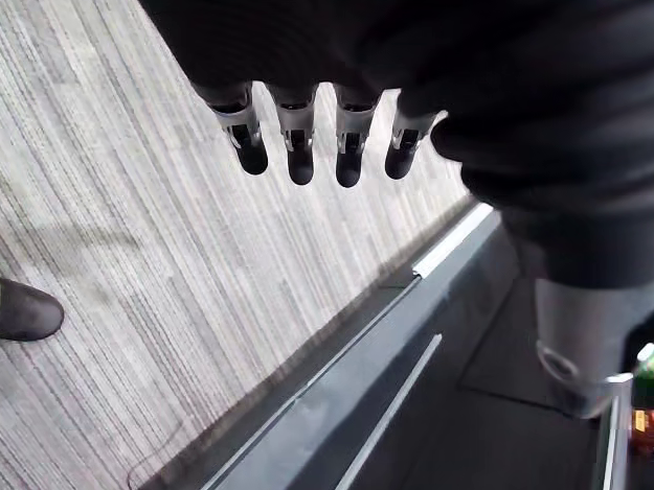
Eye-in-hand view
Query: Point 129,381: less than 110 cm from camera?
a) No b) Yes
Result: b
Query: Which is farther out, point 134,181 or point 553,325?
a) point 553,325 b) point 134,181
Result: b
Query: Report the depth value at point 24,275.
a) 64.1 cm b) 96.2 cm c) 42.7 cm d) 144.3 cm
Result: c
Query: Estimate the distance between the camera and point 260,444.
a) 90.4 cm b) 46.0 cm c) 23.4 cm
Result: b
Query: Any idea how far point 24,275 is from point 260,444?
a) 120.1 cm b) 38.8 cm c) 211.4 cm d) 68.3 cm
Result: b
